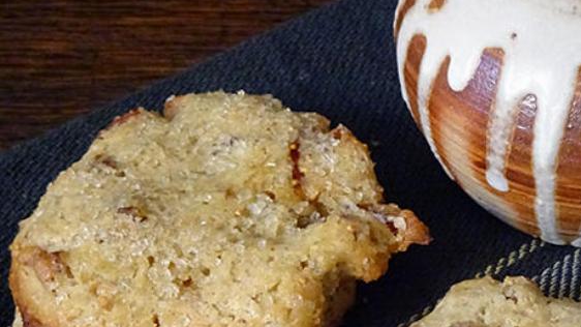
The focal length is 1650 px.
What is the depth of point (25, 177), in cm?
32.9
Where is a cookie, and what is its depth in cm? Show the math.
Location: (202, 235)
Endpoints: (12, 288), (378, 188)
Apparent size = √((378 − 12)² + (288 − 188)²) = 379 px
Real size ≈ 6.7 cm
Distance = focal length × real size ÷ apparent size = 1650 × 6.7 ÷ 379 = 29.2 cm
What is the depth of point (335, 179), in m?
0.304
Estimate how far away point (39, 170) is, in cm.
33.1
